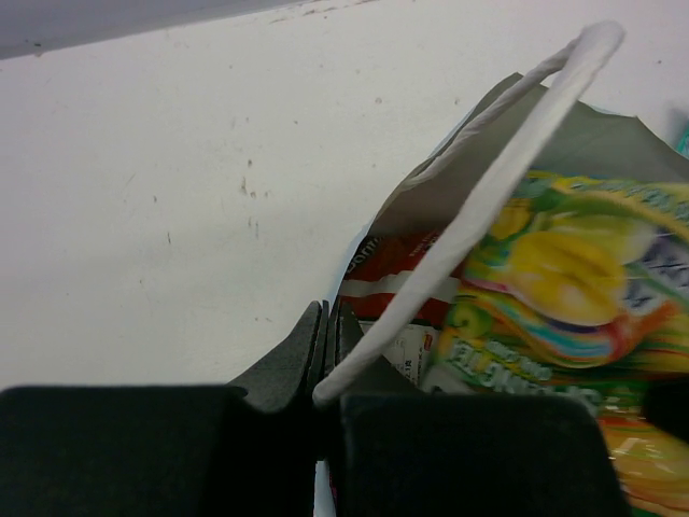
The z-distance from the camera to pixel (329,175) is 0.454 m.
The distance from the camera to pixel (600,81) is 0.493 m.
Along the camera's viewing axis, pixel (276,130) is 0.469 m out.
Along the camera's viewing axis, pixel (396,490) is 0.030 m out.
